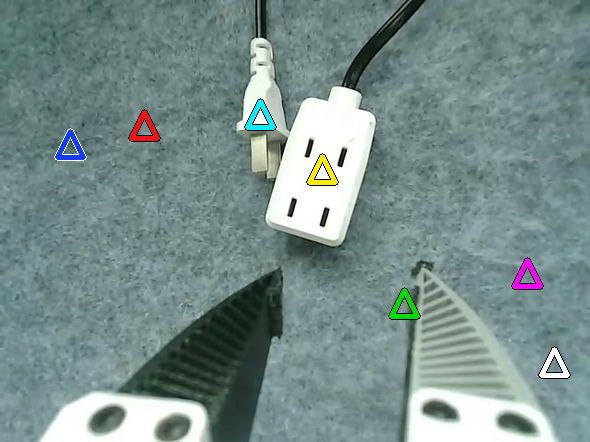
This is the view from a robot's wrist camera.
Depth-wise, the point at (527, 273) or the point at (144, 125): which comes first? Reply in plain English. The point at (527, 273) is the nearer one.
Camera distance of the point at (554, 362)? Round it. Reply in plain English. 0.15 metres.
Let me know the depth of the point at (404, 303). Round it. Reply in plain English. Approximately 0.16 metres.
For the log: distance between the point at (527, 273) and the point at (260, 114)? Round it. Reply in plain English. approx 0.11 metres
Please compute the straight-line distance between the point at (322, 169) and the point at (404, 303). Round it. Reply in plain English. approx 0.06 metres
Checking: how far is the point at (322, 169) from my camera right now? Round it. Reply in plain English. Its depth is about 0.14 metres.
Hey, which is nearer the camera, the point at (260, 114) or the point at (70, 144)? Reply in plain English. Should be the point at (260, 114).
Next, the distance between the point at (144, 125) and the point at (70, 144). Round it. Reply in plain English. Around 0.04 metres.
